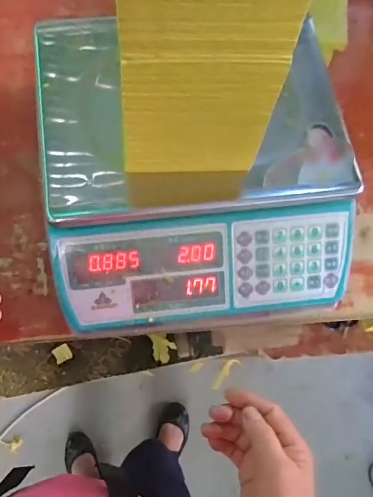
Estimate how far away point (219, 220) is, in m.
0.35
